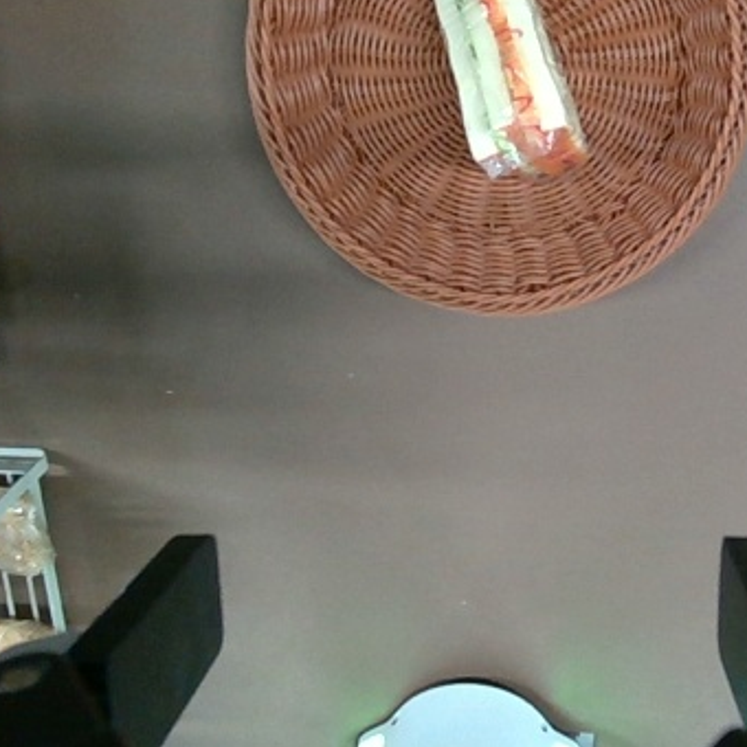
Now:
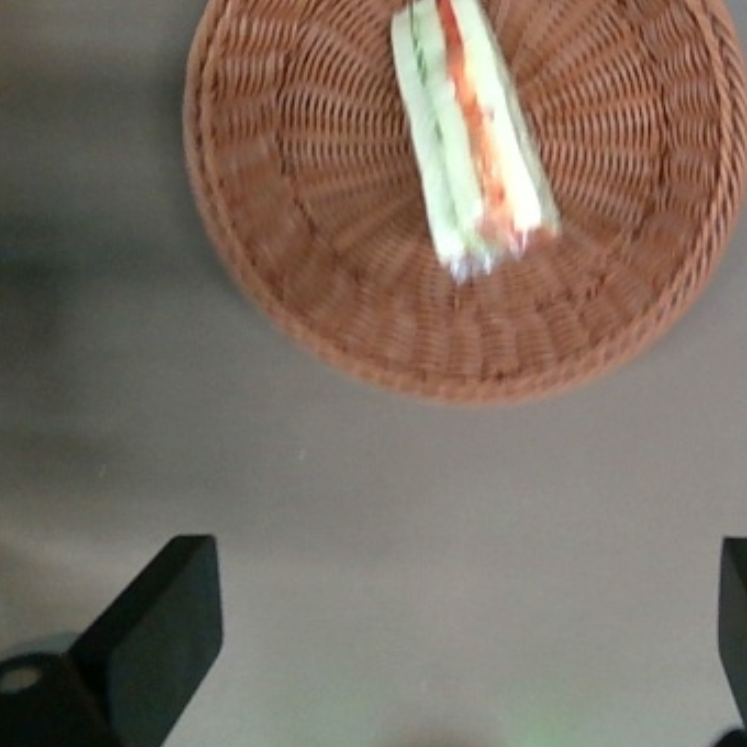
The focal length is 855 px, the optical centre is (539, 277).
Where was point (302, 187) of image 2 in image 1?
[351, 118]
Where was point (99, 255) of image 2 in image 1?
[168, 186]
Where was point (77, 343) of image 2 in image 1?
[148, 269]
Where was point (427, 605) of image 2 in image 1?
[467, 522]
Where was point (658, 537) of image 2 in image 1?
[684, 456]
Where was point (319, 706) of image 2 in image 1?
[367, 621]
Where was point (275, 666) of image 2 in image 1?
[326, 581]
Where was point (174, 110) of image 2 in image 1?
[236, 50]
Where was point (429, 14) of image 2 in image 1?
out of view
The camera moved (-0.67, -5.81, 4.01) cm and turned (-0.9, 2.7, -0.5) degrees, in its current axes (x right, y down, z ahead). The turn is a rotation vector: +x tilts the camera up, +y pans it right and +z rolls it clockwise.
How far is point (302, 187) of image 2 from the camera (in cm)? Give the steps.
In image 1: (351, 118)
Lens distortion: small
Without the rotation = (351, 118) rotated by (0.9, -2.7, 0.5) degrees = (309, 100)
Shift in y = 100 − 187 = -87 px
Pixels from centre = 100 − 277 = -177 px
Depth = (focal length × move down − pixels from centre × move ahead) ÷ shift = (855 × (-5.81) − (-177) × 4.01) ÷ (-87) = (-4967.55 − (-709.77)) ÷ (-87) = -4257.78 ÷ (-87) = 48.9 cm
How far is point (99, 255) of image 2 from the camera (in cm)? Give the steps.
In image 1: (168, 186)
Lens distortion: small
Without the rotation = (168, 186) rotated by (0.9, -2.7, 0.5) degrees = (119, 167)
Shift in y = 167 − 255 = -88 px
Pixels from centre = 167 − 277 = -110 px
Depth = (focal length × move down − pixels from centre × move ahead) ÷ shift = (855 × (-5.81) − (-110) × 4.01) ÷ (-88) = (-4967.55 − (-441.1)) ÷ (-88) = -4526.45 ÷ (-88) = 51.4 cm
